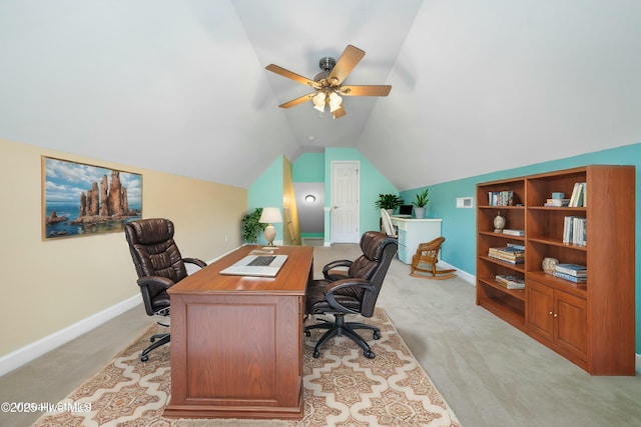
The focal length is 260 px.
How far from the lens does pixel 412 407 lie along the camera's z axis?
1518 mm

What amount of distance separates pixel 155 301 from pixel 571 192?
3.58m

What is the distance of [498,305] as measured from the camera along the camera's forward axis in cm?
289

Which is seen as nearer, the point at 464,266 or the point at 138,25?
the point at 138,25

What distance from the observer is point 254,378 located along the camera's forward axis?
143cm

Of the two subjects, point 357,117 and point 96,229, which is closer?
point 96,229

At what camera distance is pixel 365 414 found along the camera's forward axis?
57.9 inches

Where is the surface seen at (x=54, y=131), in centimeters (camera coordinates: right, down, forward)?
(-206, -64, 202)

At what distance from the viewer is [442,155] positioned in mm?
4090

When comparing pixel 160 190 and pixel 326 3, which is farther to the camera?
pixel 160 190

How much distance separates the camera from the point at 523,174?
299 cm

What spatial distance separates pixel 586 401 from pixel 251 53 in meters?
4.03

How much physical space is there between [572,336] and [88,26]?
13.0ft

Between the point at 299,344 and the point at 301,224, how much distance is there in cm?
779

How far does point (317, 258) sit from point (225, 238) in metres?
1.99

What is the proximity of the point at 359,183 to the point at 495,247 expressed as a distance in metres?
4.48

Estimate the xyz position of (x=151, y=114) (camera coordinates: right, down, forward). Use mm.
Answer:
(-1656, -973, 2551)

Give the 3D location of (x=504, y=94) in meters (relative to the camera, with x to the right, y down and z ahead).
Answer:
(1.67, -1.09, 2.37)

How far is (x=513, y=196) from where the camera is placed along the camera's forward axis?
295 cm

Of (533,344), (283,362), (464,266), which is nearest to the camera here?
(283,362)

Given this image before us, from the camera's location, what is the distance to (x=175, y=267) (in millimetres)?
2336

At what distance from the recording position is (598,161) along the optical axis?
7.09ft

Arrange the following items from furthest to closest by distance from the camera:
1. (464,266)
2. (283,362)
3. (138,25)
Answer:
1. (464,266)
2. (138,25)
3. (283,362)
